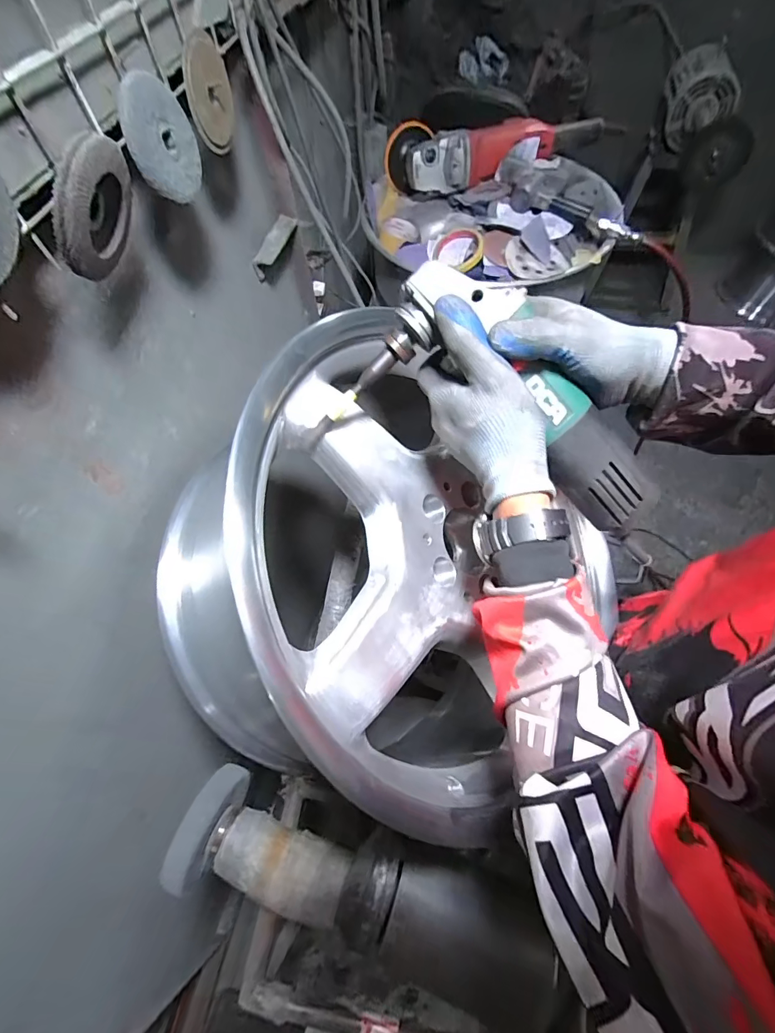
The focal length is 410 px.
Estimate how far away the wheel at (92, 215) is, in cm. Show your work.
Edge pixels: (92, 131), (92, 281)
Actual size ≈ 11.7 cm
Size in the image = 281 - 131 = 150 px
Distance = focal length · actual size / size in the image = 410 · 11.7 / 150 = 32.0 cm
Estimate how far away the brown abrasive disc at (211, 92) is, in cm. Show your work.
Edge pixels: (194, 28), (223, 155)
Actual size ≈ 13.5 cm
Size in the image = √((223 - 194)² + (155 - 28)²) = 130 px
Distance = focal length · actual size / size in the image = 410 · 13.5 / 130 = 42.6 cm
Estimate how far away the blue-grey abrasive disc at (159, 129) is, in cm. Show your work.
Edge pixels: (131, 71), (187, 204)
Actual size ≈ 13.0 cm
Size in the image = √((187 - 131)² + (204 - 71)²) = 144 px
Distance = focal length · actual size / size in the image = 410 · 13.0 / 144 = 37.0 cm
